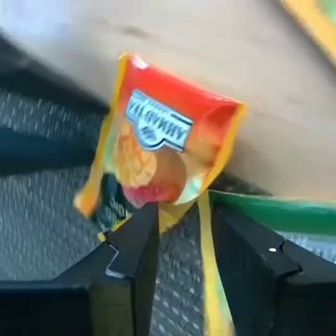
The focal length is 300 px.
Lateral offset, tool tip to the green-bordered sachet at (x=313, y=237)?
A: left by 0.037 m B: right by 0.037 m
B: right by 0.037 m
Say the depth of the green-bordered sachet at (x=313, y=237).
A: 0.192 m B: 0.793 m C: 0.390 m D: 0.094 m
D: 0.094 m
